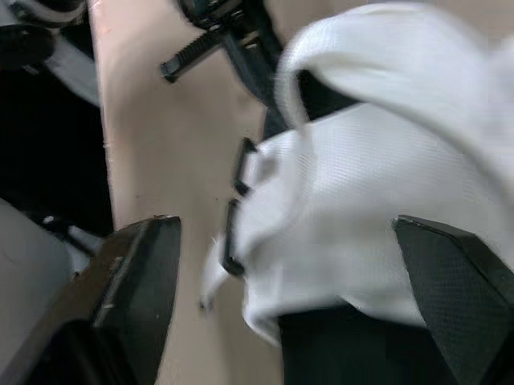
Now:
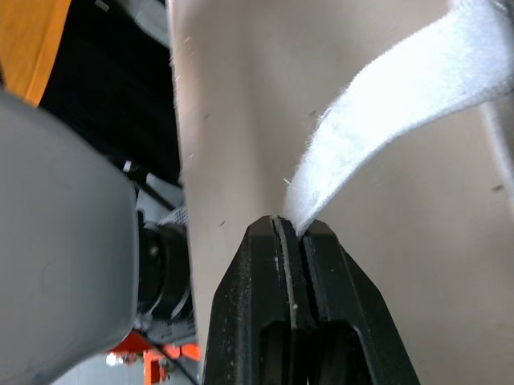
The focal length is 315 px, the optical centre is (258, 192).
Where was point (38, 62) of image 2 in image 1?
out of view
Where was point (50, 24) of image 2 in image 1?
out of view
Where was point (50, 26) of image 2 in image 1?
out of view
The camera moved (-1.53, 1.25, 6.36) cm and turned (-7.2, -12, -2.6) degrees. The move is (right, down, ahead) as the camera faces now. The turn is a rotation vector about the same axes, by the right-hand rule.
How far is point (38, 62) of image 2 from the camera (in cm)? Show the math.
Same point in image 1: out of view, so can't triangulate
Estimated depth ≈ 51.3 cm
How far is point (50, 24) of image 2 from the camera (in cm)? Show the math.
Same point in image 1: out of view, so can't triangulate
Estimated depth ≈ 51.7 cm
